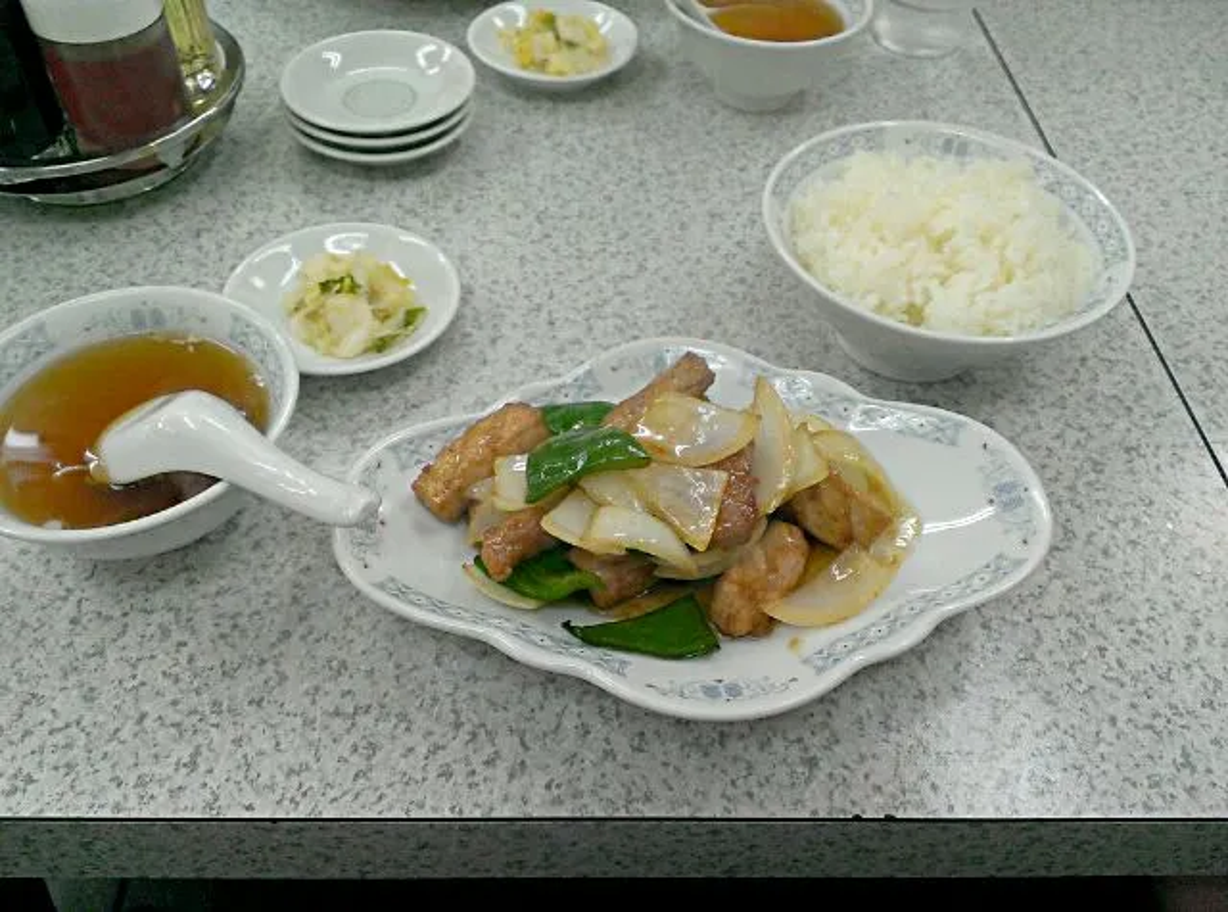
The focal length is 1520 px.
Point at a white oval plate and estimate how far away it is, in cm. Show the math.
Pixel: (743, 674)
Opposite edges: (340, 565), (1048, 525)
Apparent size = √((1048 - 340)² + (565 - 525)²) = 709 px
Real size ≈ 24.9 cm
Distance from the camera = focal length · real size / apparent size = 1520 · 24.9 / 709 = 53.4 cm
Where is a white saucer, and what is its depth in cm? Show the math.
Pixel: (350, 239)
Opposite edges: (227, 279), (459, 292)
Apparent size = √((459 - 227)² + (292 - 279)²) = 232 px
Real size ≈ 10.3 cm
Distance from the camera = focal length · real size / apparent size = 1520 · 10.3 / 232 = 67.5 cm
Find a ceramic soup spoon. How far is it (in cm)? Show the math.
Pixel: (221, 457)
Opposite edges: (110, 427), (378, 504)
Apparent size = √((378 - 110)² + (504 - 427)²) = 279 px
Real size ≈ 9.5 cm
Distance from the camera = focal length · real size / apparent size = 1520 · 9.5 / 279 = 51.8 cm
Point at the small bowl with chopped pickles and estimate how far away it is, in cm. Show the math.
Pixel: (350, 294)
Opposite edges: (225, 287), (459, 300)
Apparent size = √((459 - 225)² + (300 - 287)²) = 234 px
Real size ≈ 10.1 cm
Distance from the camera = focal length · real size / apparent size = 1520 · 10.1 / 234 = 65.6 cm
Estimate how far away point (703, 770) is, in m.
0.515
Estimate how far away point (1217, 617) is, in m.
0.566
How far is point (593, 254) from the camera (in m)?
0.710
